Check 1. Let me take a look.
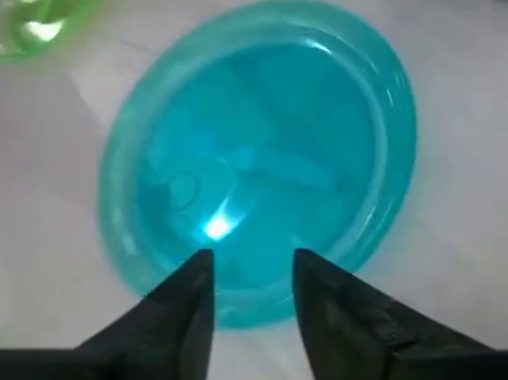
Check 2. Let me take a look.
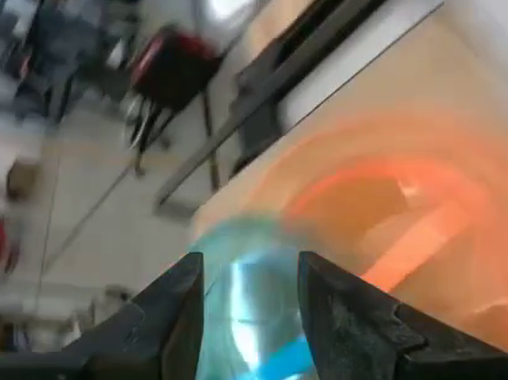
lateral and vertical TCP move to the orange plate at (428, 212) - 64 mm right; 4 mm up
